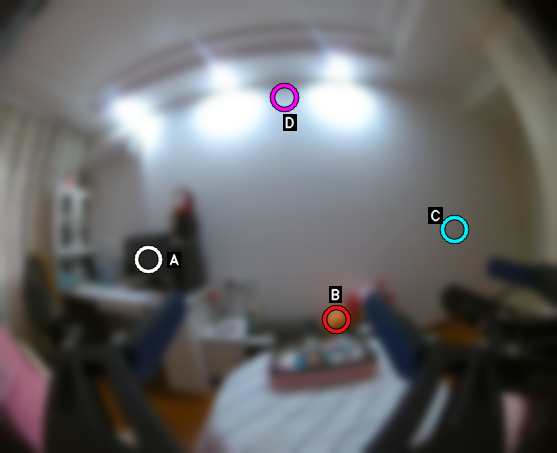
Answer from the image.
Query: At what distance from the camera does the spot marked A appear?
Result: about 1.56 metres
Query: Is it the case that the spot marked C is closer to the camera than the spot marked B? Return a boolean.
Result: false
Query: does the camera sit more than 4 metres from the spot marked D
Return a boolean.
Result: false
